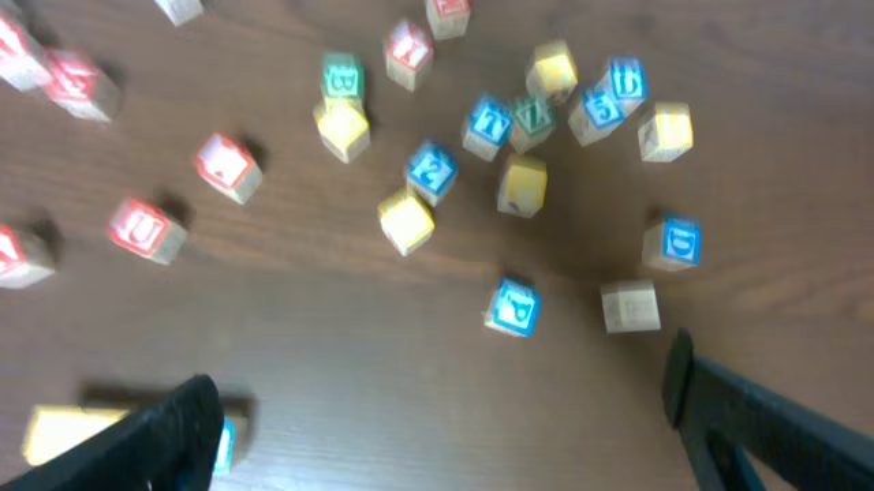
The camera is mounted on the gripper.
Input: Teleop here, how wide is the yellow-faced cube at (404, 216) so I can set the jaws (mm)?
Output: 36
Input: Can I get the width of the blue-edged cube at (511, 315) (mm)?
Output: 35
